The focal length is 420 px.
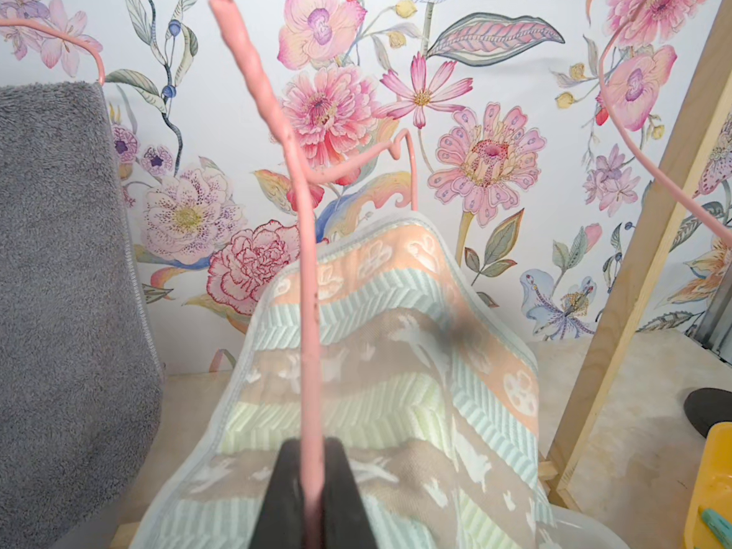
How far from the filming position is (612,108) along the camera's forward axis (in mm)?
548

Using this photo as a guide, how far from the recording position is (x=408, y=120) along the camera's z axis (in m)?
0.479

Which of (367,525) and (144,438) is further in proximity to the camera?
(144,438)

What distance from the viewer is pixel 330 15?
0.401 metres

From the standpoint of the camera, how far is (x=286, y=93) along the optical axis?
42.5 cm

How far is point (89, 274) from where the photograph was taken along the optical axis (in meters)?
0.298

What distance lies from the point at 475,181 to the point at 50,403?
19.44 inches

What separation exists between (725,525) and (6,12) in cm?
83.3

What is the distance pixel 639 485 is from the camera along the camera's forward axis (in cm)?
53.6

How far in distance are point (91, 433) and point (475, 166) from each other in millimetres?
484

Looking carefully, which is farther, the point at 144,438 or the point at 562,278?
the point at 562,278

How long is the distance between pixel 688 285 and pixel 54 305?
0.886 m

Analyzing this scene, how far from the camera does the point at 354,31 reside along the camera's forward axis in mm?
415

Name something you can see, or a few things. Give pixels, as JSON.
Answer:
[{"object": "pink hanger", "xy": [300, 226]}]

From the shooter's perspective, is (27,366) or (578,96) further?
(578,96)

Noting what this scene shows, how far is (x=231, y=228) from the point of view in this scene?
48.1 cm

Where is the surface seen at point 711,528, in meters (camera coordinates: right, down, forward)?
(0.342, 0.234, 0.496)

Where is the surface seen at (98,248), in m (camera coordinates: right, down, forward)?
(-0.207, -0.019, 0.299)
